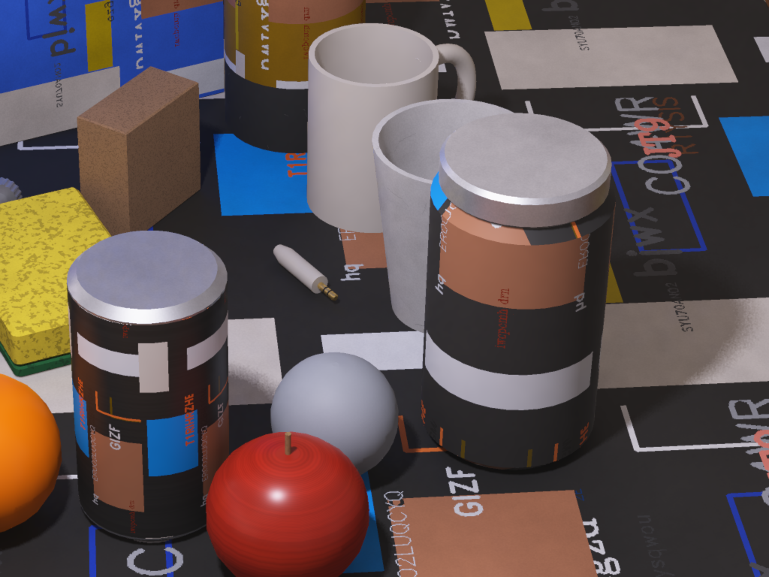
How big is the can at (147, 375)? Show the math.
Real size: about 13.3 cm
Opposite edges: (146, 230), (150, 540)
Size in pixels = sqrt((150 - 146)^2 + (540 - 230)^2) = 310 px
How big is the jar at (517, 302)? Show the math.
Real size: about 15.8 cm
Opposite edges: (510, 468), (526, 113)
Size in pixels = sqrt((526 - 510)^2 + (468 - 113)^2) = 355 px
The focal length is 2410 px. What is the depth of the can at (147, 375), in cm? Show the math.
Depth = focal length * real size / size in pixels = 2410 * 13.3 / 310 = 103.4 cm
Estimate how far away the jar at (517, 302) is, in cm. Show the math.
Depth = focal length * real size / size in pixels = 2410 * 15.8 / 355 = 107.3 cm
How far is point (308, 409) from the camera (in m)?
1.043
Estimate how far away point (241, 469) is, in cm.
98.9
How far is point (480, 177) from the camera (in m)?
1.016
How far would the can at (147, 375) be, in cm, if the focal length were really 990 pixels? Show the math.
Depth = focal length * real size / size in pixels = 990 * 13.3 / 310 = 42.5 cm
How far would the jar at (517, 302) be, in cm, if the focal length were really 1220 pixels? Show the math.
Depth = focal length * real size / size in pixels = 1220 * 15.8 / 355 = 54.3 cm
